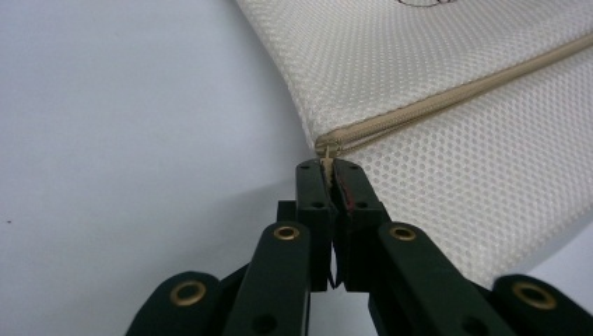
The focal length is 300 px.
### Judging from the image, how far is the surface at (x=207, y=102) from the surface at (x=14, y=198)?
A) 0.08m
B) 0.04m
A

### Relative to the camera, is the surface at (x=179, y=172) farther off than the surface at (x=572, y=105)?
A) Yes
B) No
B

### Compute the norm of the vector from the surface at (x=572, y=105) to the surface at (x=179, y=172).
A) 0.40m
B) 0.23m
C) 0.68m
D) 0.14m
B

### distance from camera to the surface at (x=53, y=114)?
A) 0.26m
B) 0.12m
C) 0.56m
B

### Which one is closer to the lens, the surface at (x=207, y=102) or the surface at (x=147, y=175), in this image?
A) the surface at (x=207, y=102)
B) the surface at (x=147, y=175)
B

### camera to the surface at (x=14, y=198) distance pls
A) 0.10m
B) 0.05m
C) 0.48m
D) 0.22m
A

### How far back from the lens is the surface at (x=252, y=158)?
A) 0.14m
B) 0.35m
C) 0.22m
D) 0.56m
A

